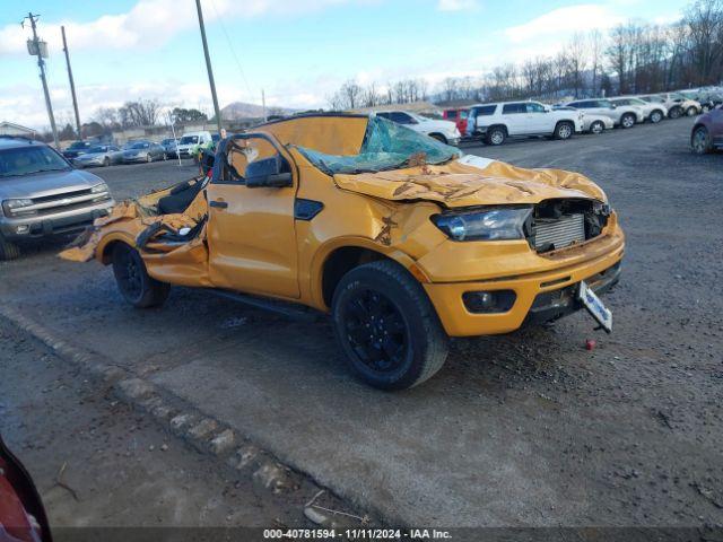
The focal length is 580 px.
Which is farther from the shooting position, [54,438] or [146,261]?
[146,261]

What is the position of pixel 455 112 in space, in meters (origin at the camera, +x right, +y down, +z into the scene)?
(4.40, -7.40, 27.20)

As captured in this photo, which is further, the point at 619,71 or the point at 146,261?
the point at 619,71

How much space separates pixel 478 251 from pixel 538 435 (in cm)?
101

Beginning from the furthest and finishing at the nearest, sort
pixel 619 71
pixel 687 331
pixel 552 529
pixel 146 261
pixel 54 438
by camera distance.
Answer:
1. pixel 619 71
2. pixel 146 261
3. pixel 687 331
4. pixel 54 438
5. pixel 552 529

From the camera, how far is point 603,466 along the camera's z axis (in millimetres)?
2744

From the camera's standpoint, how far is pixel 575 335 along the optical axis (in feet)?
13.9

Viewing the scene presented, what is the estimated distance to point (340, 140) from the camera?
463 centimetres

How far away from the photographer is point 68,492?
2.92m

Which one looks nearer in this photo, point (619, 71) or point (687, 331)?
point (687, 331)

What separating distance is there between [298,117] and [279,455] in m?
2.87

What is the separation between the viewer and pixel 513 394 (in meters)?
3.49

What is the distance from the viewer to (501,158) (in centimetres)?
1831

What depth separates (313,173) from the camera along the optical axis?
3873 mm

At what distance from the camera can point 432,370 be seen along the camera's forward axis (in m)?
3.39

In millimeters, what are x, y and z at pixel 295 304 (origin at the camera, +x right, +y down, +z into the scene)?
(-480, 242, 4238)

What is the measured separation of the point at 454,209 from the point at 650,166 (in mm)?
11912

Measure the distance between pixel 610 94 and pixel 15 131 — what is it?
2956 inches

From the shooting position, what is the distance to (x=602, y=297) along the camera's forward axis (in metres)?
4.99

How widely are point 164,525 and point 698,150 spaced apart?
15690 mm

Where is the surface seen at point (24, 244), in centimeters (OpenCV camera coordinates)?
(-518, -41, 895)

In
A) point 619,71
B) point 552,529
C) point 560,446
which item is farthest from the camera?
point 619,71

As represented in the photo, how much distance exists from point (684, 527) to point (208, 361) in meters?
3.21
